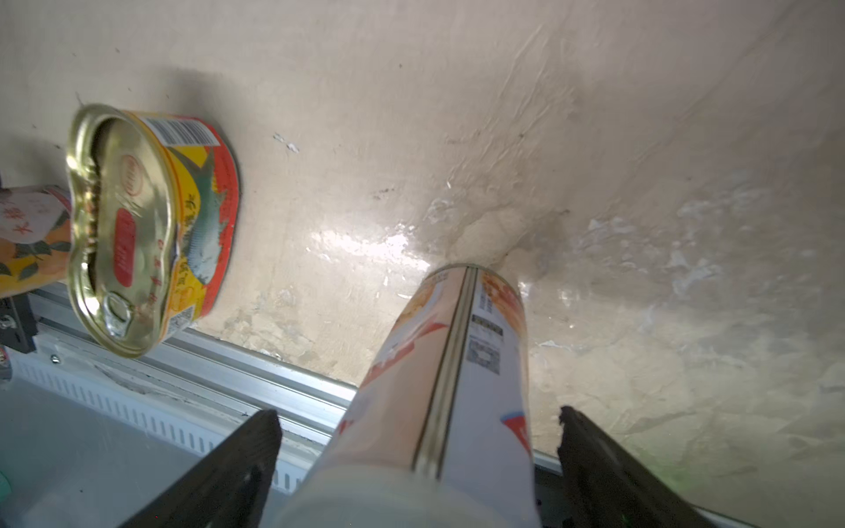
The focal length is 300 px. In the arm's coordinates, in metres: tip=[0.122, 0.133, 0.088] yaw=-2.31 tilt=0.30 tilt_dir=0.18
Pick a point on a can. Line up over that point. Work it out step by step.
Can: at (151, 166)
Spot straight below the gripper: (453, 313)
Offset right in the picture: about -0.142 m
Offset up in the picture: about 0.076 m
Picture right, in the arm's axes = (cos(yaw), sin(yaw)) = (cos(-2.31), sin(-2.31)) = (-0.674, -0.739)
Picture up, in the arm's axes = (-sin(yaw), cos(yaw)) = (0.739, -0.674)
Move = offset right * picture right + offset up * picture up = -0.142 * (-0.674, -0.739) + 0.076 * (0.739, -0.674) = (0.152, 0.054) m
New position = tip + move = (0.122, 0.133) + (0.152, 0.054) = (0.274, 0.187) m
Distance to move = sqrt(0.152^2 + 0.054^2) = 0.161 m
Lined up already (within 0.02 m)? 0.161 >= 0.02, so no
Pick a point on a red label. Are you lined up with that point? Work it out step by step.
Red label: at (124, 222)
Spot straight below the gripper: (453, 313)
Offset right in the picture: about -0.175 m
Offset up in the picture: about 0.048 m
Picture right, in the arm's axes = (cos(yaw), sin(yaw)) = (cos(-2.31), sin(-2.31)) = (-0.674, -0.739)
Picture up, in the arm's axes = (-sin(yaw), cos(yaw)) = (0.739, -0.674)
Move = offset right * picture right + offset up * picture up = -0.175 * (-0.674, -0.739) + 0.048 * (0.739, -0.674) = (0.153, 0.097) m
New position = tip + move = (0.122, 0.133) + (0.153, 0.097) = (0.275, 0.230) m
Distance to move = sqrt(0.153^2 + 0.097^2) = 0.181 m
Lined up (within 0.02 m)? 0.181 >= 0.02, so no
